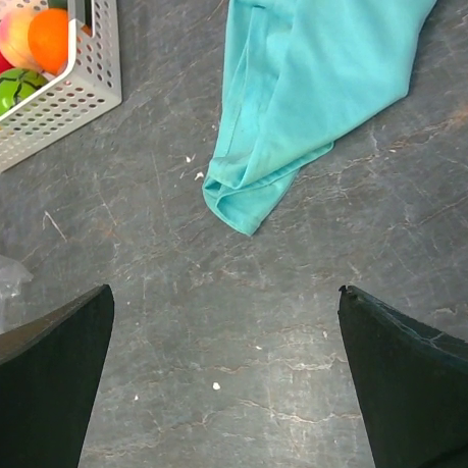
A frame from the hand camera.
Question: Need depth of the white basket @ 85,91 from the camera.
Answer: 0.446 m.

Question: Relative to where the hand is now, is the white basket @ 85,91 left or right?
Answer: Left.

